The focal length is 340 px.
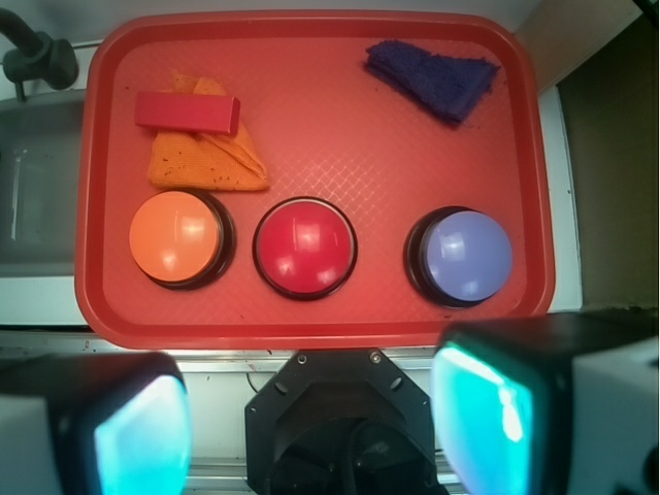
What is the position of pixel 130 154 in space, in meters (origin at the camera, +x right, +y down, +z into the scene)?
(-0.163, -0.088, 0.297)

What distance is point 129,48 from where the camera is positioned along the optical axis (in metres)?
0.30

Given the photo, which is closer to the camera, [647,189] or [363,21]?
[647,189]

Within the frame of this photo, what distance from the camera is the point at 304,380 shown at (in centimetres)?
27.3

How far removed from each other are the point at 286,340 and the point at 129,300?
141 millimetres

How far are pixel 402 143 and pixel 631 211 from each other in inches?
7.56

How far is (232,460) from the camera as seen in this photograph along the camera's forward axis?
11.15 inches

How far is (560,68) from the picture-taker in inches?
10.48

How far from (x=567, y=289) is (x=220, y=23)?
0.40 meters

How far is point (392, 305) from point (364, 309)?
0.079ft

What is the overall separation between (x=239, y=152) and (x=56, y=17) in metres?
0.22

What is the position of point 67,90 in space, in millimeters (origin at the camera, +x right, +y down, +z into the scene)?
(-238, -157, 307)

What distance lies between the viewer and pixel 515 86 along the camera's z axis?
11.80 inches

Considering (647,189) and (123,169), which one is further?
(123,169)

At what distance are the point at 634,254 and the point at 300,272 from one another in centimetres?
26.5

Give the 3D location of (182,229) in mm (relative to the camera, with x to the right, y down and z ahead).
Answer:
(-100, -18, 258)

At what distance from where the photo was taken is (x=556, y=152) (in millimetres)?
309

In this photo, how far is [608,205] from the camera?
268mm

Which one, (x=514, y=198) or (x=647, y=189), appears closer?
(x=647, y=189)

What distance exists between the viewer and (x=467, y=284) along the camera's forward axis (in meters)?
0.26

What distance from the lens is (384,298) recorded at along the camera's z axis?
11.44 inches
